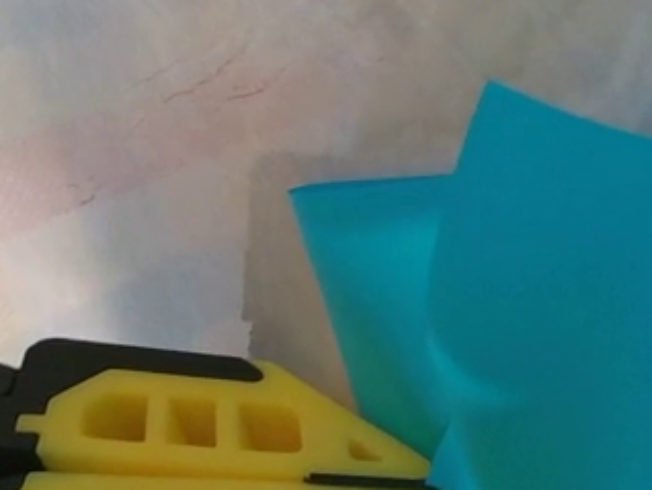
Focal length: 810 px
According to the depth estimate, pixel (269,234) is 13.7 centimeters from the camera.
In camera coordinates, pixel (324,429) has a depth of 12.6 centimeters.
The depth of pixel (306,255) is 13.2 centimeters.
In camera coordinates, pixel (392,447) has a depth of 12.5 centimeters.
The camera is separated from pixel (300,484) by 11.6 centimeters.
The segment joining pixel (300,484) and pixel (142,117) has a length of 7.7 centimeters.
